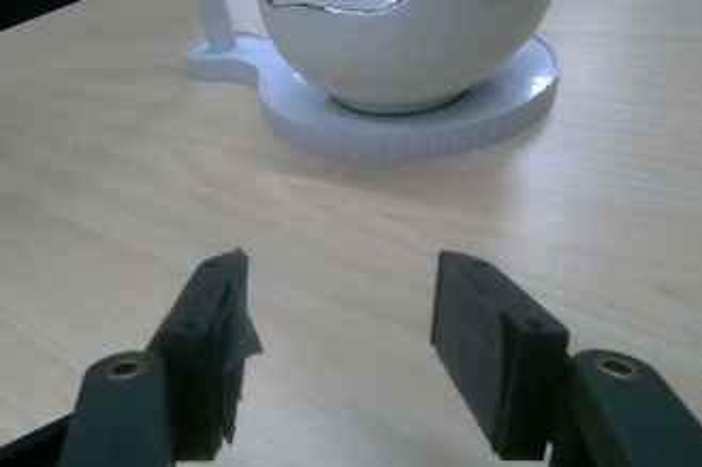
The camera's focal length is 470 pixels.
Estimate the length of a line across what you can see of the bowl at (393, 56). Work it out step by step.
Actual span ~ 10.1 cm
Edge pixels: (282, 56), (513, 56)
Span in pixels = 513 - 282 = 231 px
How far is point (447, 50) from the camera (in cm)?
18.2
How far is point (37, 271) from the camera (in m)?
0.20
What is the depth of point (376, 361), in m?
0.14
